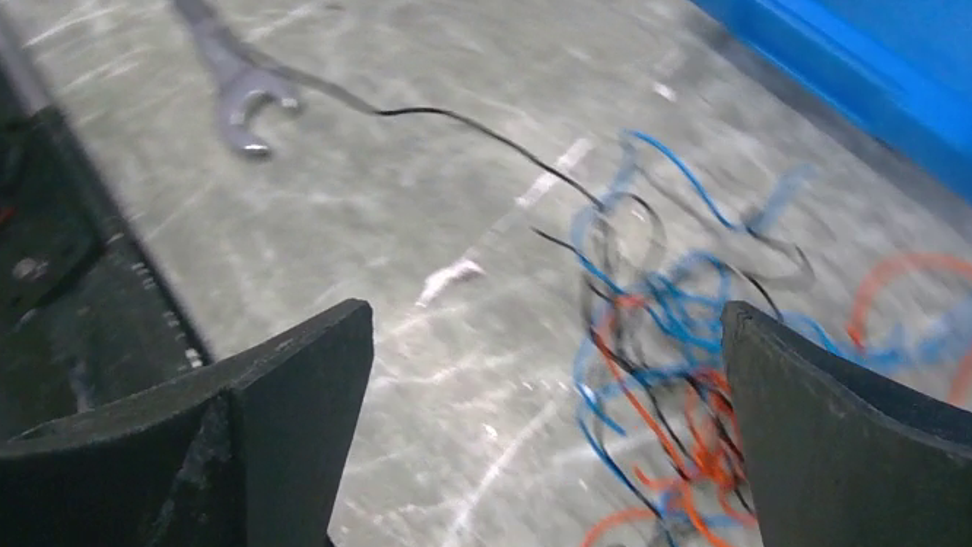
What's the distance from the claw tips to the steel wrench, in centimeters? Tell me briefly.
It measures 28.3 cm.
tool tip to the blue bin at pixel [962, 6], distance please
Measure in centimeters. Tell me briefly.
Estimated at 24.4 cm.
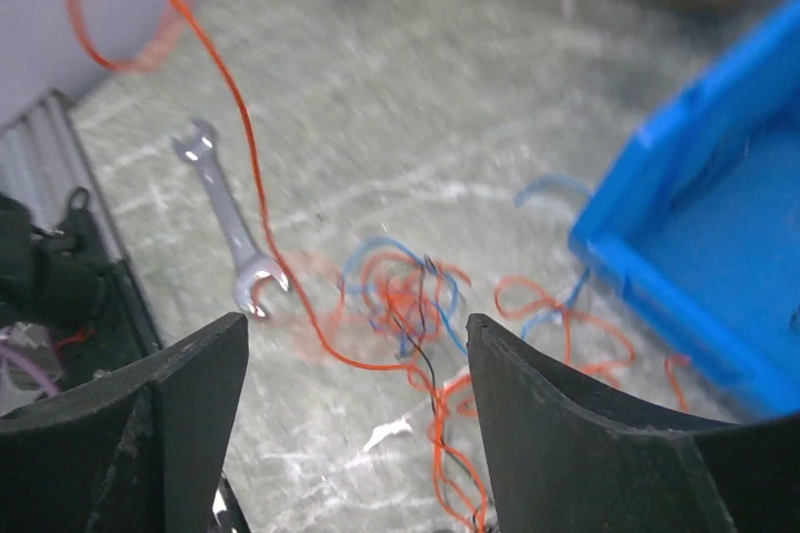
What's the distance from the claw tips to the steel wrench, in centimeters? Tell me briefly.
It measures 25.9 cm.
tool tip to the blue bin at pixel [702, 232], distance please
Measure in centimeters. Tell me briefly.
Estimated at 26.3 cm.
